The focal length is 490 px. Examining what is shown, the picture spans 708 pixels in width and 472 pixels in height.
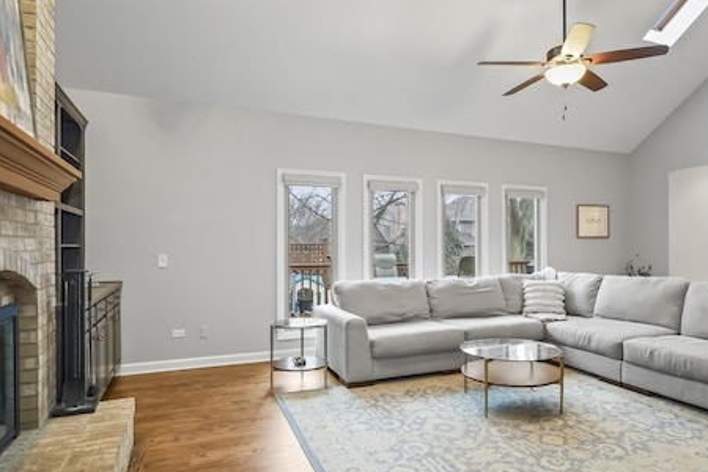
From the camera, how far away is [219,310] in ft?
16.2

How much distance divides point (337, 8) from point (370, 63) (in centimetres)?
71

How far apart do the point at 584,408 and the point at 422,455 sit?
1410 millimetres

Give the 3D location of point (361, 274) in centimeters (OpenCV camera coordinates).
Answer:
(10, 43, 546)

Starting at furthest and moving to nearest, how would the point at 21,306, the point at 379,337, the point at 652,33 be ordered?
1. the point at 652,33
2. the point at 379,337
3. the point at 21,306

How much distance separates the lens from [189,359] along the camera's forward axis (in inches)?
191

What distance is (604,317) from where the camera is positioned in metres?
4.67

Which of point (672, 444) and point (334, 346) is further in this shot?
point (334, 346)

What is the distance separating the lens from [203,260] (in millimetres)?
4909

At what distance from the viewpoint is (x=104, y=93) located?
464 centimetres

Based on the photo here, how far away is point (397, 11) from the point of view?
4280 millimetres

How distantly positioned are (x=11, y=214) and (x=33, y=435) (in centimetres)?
109

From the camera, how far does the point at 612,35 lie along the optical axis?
492 cm

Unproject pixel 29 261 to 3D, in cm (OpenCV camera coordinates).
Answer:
(-153, 12, 248)

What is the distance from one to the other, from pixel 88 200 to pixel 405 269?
3.27 m

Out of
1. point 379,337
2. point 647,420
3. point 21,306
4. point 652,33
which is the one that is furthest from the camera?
point 652,33

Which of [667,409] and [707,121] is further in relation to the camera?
[707,121]

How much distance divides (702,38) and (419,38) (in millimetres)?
3429

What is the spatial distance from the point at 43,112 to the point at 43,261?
31.0 inches

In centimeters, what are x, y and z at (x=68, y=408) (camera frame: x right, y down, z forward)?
(-156, 95, 285)

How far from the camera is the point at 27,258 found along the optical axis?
8.06 ft

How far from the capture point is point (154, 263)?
4764 mm

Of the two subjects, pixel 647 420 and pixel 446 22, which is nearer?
pixel 647 420
